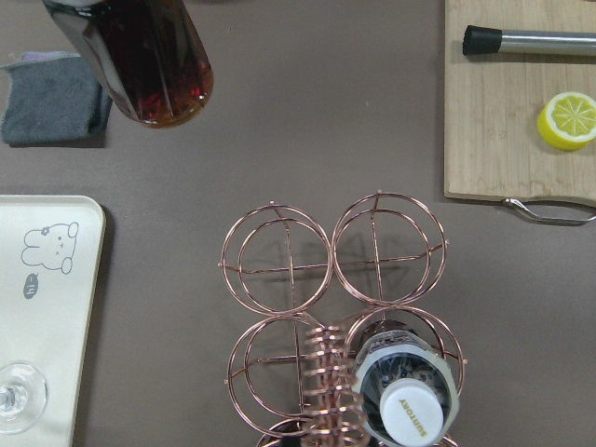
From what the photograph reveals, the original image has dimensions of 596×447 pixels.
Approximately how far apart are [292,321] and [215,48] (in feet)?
1.15

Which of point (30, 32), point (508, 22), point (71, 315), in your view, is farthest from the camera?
point (30, 32)

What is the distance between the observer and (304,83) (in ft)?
1.72

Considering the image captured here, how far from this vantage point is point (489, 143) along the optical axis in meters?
0.47

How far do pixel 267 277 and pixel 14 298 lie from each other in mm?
281

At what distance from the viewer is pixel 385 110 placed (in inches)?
19.86

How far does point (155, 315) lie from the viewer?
18.12 inches

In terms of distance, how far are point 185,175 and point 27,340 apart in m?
0.24

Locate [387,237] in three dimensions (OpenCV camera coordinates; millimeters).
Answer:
(96, 12, 464)

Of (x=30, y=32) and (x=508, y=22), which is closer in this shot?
(x=508, y=22)

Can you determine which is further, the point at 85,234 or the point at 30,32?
the point at 30,32

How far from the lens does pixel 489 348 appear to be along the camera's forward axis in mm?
427

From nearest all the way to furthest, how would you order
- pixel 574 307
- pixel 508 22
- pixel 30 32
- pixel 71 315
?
pixel 574 307 < pixel 71 315 < pixel 508 22 < pixel 30 32

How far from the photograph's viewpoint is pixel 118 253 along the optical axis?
1.582 ft

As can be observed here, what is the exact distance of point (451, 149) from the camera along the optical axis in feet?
1.56

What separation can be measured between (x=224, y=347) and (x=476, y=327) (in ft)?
0.84

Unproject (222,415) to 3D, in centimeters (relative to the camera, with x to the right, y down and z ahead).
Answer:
(-7.5, 18.8, 42.8)

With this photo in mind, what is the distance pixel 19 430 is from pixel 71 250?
0.19 meters

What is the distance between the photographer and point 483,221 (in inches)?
18.14

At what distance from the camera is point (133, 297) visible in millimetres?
467

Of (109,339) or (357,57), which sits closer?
(109,339)

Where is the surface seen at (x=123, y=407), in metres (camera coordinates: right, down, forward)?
(-0.177, 0.183, 0.437)

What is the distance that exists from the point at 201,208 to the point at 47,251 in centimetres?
18.1
